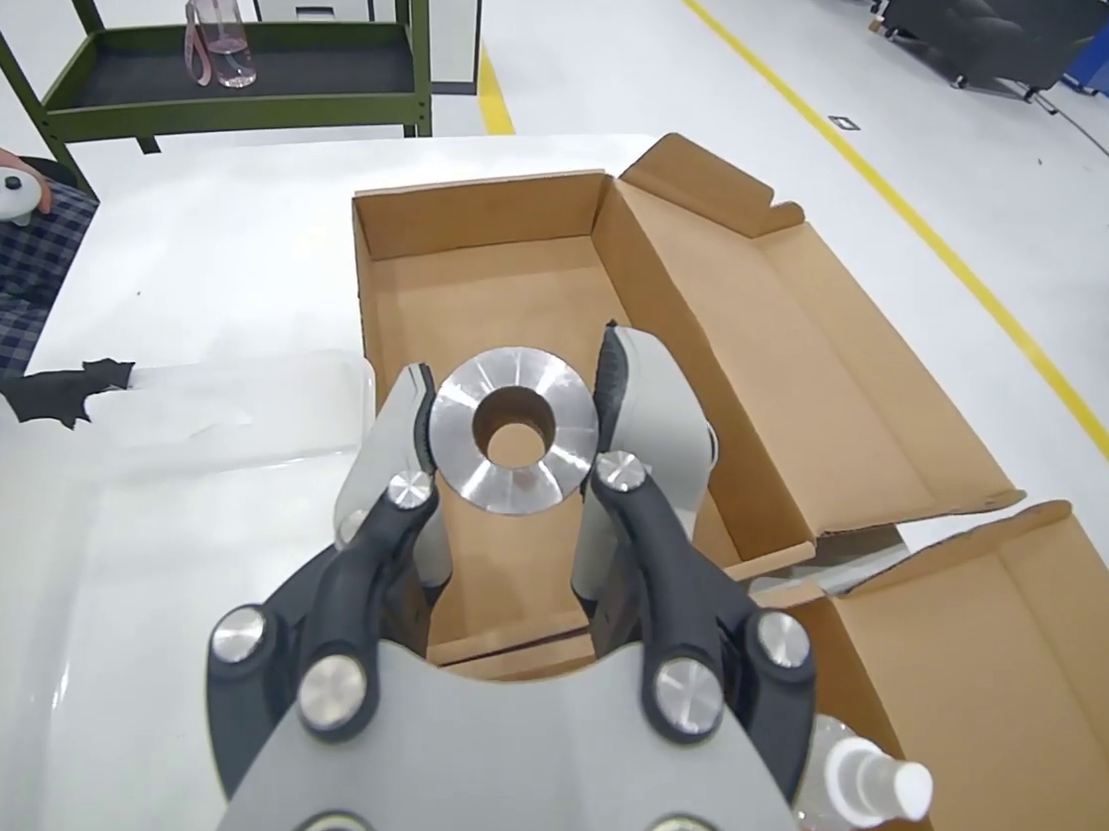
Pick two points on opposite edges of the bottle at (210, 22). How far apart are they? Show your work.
Actual size: about 10.4 cm
Opposite edges: (186, 29), (240, 15)
Size in pixels = sqrt((240 - 186)^2 + (29 - 15)^2) = 56 px
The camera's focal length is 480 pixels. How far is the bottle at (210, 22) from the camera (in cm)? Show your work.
Distance from the camera = focal length * actual size / size in pixels = 480 * 10.4 / 56 = 89.1 cm
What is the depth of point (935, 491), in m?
0.351
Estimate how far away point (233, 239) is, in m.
0.418
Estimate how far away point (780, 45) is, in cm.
255.1
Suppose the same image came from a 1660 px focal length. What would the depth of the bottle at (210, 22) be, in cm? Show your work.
Distance from the camera = focal length * actual size / size in pixels = 1660 * 10.4 / 56 = 308.3 cm
